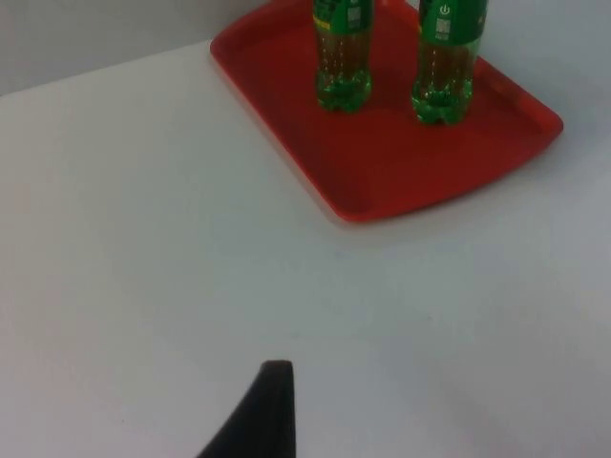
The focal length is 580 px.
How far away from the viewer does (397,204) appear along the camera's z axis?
0.534m

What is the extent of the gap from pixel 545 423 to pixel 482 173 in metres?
0.241

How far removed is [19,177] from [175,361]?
11.08 inches

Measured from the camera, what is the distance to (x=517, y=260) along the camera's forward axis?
49.7cm

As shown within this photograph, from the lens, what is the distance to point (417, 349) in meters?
0.447

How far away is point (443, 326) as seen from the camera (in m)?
0.459

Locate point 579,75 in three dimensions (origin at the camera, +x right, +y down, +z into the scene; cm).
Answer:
(30.0, -18.2, 65.7)

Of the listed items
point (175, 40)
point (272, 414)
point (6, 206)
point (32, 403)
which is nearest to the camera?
point (272, 414)

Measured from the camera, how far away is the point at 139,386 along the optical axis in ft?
1.436

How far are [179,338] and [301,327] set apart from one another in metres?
0.097

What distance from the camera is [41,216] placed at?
557mm

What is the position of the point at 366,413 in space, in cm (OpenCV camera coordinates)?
(4.0, 12.3, 41.6)

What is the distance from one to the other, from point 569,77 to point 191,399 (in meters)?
0.528

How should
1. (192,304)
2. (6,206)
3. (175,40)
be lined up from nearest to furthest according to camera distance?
(192,304), (6,206), (175,40)

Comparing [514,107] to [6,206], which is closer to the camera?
[6,206]

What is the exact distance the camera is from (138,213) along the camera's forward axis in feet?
1.817

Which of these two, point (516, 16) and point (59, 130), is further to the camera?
point (516, 16)

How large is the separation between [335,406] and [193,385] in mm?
107

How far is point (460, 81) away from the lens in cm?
57.6

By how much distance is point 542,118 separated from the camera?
1.965ft

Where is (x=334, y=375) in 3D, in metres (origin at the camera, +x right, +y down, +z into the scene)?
(0.019, 0.101, 0.436)

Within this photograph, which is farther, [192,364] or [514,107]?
[514,107]

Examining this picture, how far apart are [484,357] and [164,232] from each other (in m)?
0.296
